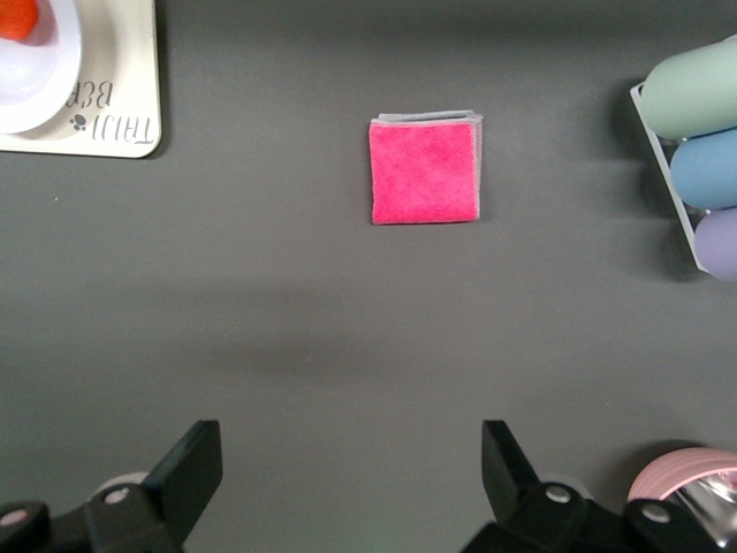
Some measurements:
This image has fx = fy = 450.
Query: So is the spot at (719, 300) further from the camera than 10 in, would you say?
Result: Yes.
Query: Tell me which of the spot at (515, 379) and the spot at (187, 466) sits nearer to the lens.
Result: The spot at (187, 466).
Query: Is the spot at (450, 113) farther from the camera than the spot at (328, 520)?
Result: No.
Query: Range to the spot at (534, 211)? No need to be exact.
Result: 20 in.
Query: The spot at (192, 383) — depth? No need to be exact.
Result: 24 in.
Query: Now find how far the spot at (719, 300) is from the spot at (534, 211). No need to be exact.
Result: 10 in.
